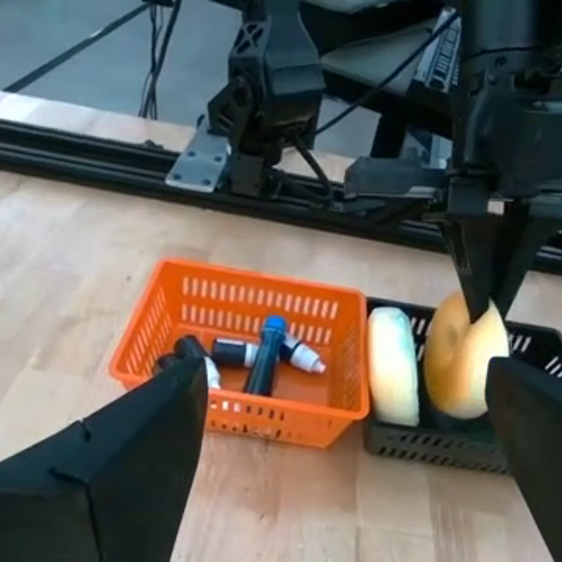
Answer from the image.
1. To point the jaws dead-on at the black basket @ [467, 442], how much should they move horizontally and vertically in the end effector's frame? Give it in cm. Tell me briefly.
Move the gripper 9.3cm to the right and 14.1cm down.
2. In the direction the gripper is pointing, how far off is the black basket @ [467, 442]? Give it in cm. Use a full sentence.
The forward offset of the black basket @ [467, 442] from the gripper's fingertips along the gripper's axis is 16.2cm.
